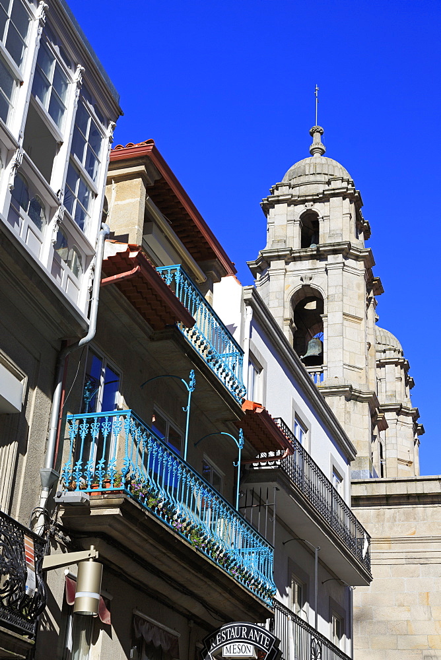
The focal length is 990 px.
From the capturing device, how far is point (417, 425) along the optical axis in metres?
62.5

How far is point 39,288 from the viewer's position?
10.9 meters

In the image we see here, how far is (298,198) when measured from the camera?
129 ft

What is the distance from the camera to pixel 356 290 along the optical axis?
121 ft

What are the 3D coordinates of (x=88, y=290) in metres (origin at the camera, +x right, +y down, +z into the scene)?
(-1.60, -0.48, 12.01)

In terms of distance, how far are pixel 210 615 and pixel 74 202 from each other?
6570 mm

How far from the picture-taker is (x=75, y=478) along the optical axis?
11.2 meters

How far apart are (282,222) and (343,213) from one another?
95.3 inches

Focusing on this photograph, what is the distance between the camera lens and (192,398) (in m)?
15.3

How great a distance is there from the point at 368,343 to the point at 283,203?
6441 mm

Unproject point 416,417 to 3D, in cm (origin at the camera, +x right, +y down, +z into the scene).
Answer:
(1210, 541, 6150)

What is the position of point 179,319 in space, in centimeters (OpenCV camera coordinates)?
(-55, -14, 1338)

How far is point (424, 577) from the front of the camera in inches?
1059

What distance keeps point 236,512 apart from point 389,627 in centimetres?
1354

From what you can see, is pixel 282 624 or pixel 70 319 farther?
pixel 282 624

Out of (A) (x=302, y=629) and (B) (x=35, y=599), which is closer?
(B) (x=35, y=599)

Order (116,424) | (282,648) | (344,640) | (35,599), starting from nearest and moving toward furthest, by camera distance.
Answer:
1. (35,599)
2. (116,424)
3. (282,648)
4. (344,640)

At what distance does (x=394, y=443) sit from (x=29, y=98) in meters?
49.9

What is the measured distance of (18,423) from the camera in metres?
10.7

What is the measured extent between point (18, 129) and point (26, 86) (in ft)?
1.97

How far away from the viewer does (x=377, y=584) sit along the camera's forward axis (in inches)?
1072

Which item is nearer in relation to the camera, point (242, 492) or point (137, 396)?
point (137, 396)

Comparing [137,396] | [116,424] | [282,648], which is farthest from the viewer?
[282,648]
